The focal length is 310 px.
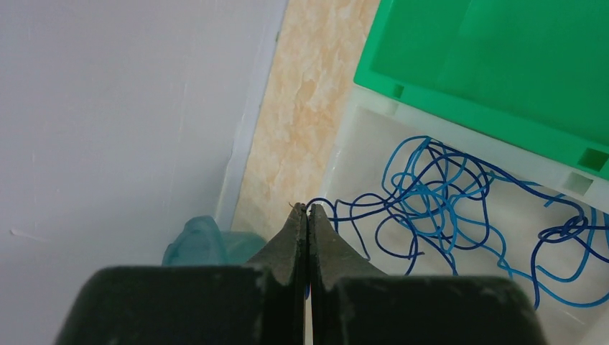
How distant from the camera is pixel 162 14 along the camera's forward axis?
1.100 feet

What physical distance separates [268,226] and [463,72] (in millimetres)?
289

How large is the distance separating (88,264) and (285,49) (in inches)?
15.44

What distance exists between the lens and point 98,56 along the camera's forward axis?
32.0 centimetres

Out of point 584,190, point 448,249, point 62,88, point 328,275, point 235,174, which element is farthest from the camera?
point 235,174

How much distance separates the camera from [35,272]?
1.269 ft

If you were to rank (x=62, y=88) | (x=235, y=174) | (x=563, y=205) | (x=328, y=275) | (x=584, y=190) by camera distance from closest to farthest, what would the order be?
(x=328, y=275)
(x=584, y=190)
(x=563, y=205)
(x=62, y=88)
(x=235, y=174)

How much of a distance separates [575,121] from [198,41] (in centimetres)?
36.7

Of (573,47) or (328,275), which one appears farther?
(573,47)

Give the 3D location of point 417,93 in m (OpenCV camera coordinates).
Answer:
(0.056, -0.041, 0.160)

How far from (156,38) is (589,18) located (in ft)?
1.22

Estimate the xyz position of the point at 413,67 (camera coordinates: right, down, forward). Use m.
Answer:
(0.068, -0.069, 0.203)

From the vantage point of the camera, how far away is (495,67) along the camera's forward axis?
0.20 meters

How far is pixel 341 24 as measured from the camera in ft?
1.01

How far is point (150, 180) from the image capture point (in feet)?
1.37

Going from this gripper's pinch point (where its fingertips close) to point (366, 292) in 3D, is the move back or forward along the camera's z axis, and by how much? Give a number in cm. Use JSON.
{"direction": "back", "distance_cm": 11.7}

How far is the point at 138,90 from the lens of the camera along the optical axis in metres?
0.36

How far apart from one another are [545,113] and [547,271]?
3.57 inches

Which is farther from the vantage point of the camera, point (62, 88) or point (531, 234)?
point (62, 88)

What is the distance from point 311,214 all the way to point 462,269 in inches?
5.11

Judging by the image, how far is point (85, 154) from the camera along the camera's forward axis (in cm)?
35.7

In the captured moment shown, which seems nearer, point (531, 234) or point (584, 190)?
point (584, 190)

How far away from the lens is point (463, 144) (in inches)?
5.61

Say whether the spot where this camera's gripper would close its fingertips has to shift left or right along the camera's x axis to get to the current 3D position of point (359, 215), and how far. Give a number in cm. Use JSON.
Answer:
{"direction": "right", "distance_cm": 3.6}

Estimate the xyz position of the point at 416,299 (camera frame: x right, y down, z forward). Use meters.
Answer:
(0.011, 0.013, 0.032)

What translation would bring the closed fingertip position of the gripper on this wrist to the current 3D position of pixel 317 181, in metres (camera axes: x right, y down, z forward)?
(0.008, -0.010, 0.188)

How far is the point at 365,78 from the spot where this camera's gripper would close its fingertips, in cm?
8.9
